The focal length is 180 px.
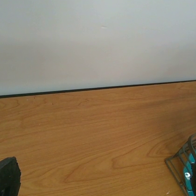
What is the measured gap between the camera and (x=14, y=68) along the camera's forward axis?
0.377 m

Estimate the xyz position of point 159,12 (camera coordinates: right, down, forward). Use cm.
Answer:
(11.7, -16.1, 34.4)

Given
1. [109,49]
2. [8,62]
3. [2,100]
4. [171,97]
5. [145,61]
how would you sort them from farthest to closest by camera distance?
[171,97] > [145,61] > [2,100] > [109,49] > [8,62]

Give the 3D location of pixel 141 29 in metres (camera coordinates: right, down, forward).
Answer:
(0.088, -0.139, 0.368)

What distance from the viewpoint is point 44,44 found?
345 mm

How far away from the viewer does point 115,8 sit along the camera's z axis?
1.036ft

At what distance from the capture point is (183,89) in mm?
572

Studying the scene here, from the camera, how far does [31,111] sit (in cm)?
42.6

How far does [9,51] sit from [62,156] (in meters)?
0.231

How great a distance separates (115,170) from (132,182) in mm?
44

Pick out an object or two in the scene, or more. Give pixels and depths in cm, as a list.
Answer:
- wall [95, 36]: 35.6 cm

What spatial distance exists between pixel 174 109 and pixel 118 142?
209 millimetres

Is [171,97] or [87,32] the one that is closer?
[87,32]

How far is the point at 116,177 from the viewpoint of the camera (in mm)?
385

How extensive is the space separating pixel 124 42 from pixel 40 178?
0.324m

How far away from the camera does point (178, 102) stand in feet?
1.765

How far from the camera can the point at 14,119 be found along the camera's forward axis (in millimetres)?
407

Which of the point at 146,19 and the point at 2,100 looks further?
the point at 2,100
